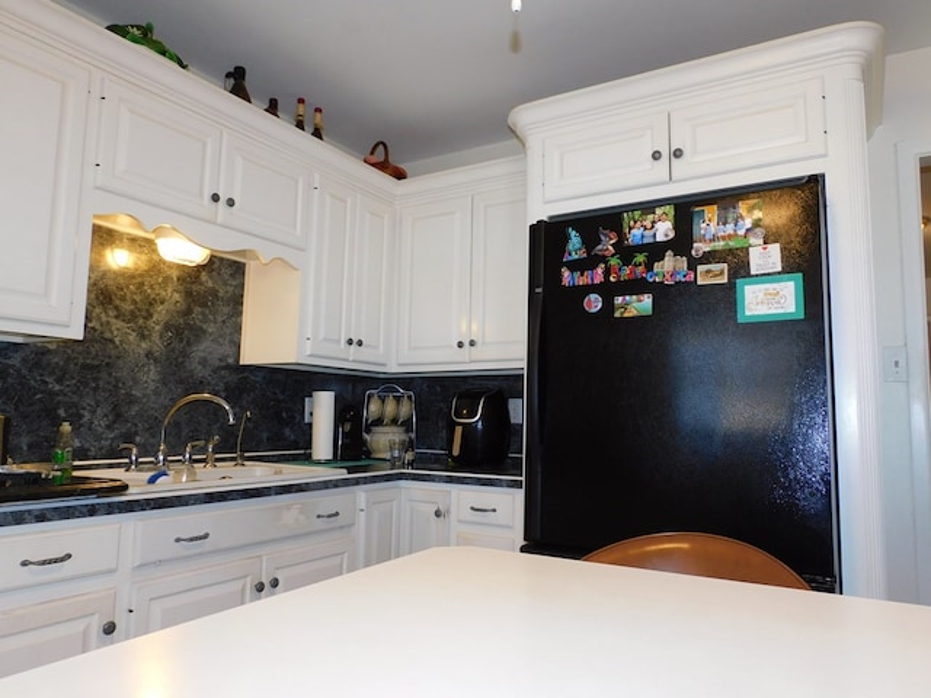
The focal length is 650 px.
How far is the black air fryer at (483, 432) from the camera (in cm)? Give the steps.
Edge pixels: (479, 388), (479, 467)
Physical size ≈ 35.1 cm
Size in pixels = 467 - 388 = 79 px
Depth = focal length · physical size / size in pixels = 650 · 35.1 / 79 = 288.8 cm
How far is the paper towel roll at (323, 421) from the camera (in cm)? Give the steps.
Edge pixels: (323, 390), (322, 462)
Physical size ≈ 33.2 cm
Size in pixels = √((323 - 322)² + (462 - 390)²) = 72 px
Depth = focal length · physical size / size in pixels = 650 · 33.2 / 72 = 299.7 cm
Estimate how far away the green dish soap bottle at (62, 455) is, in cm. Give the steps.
Edge pixels: (65, 420), (61, 484)
Physical size ≈ 20.6 cm
Size in pixels = √((65 - 61)² + (484 - 420)²) = 64 px
Depth = focal length · physical size / size in pixels = 650 · 20.6 / 64 = 209.2 cm
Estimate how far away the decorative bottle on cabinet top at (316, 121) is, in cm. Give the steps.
Edge pixels: (317, 106), (318, 139)
Physical size ≈ 14.8 cm
Size in pixels = √((318 - 317)² + (139 - 106)²) = 33 px
Depth = focal length · physical size / size in pixels = 650 · 14.8 / 33 = 291.5 cm
